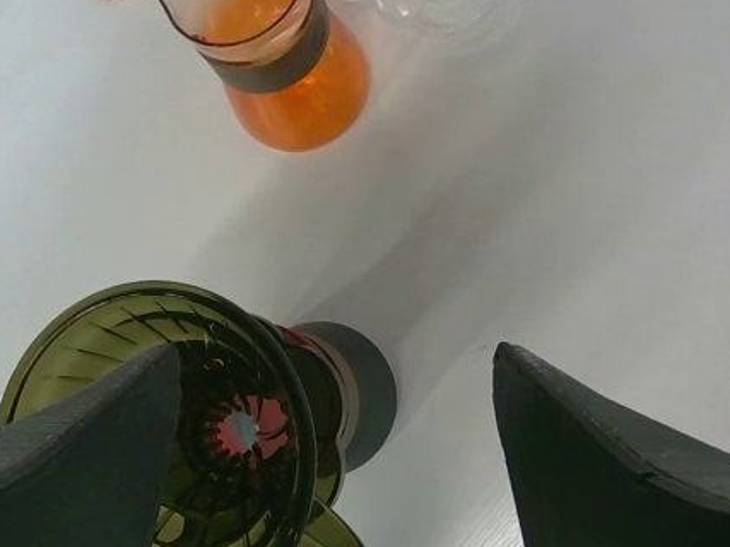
**Range to the point at x=270, y=298? Write numbers in words.**
sixteen inches

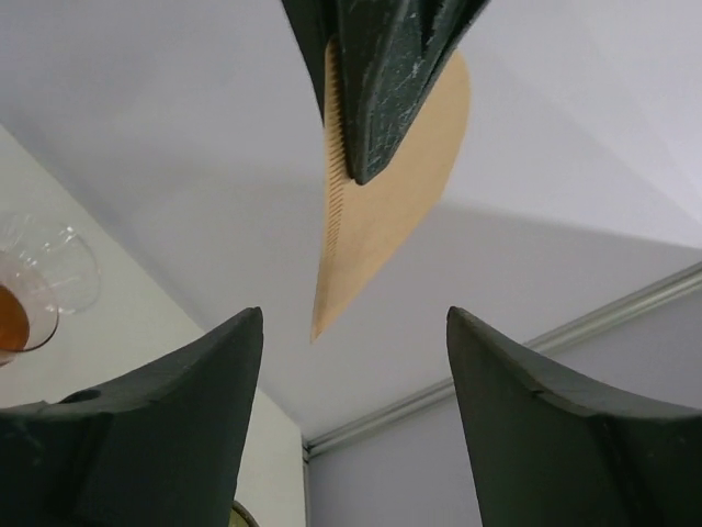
**Range to the point at x=95, y=87? Write numbers in words.**
twenty-one inches

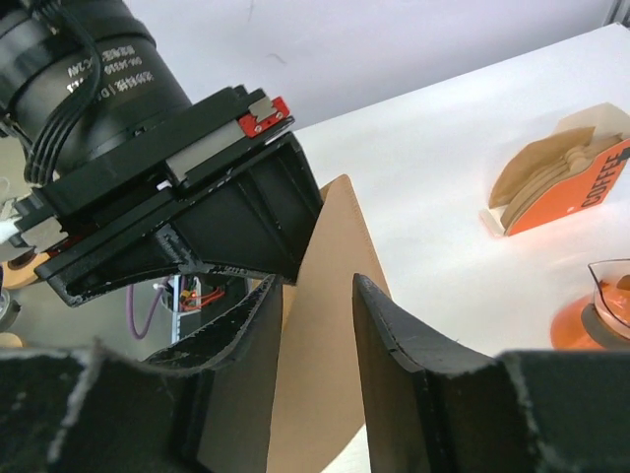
**Range to the point at x=367, y=201? Write numbers in words.**
twenty-three inches

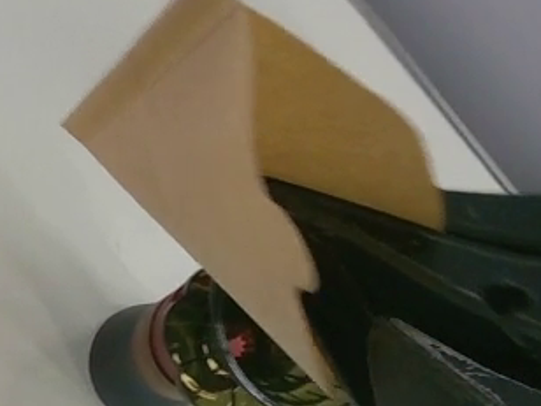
**Range to the point at x=452, y=78? Write numbers in words.**
thirty-four inches

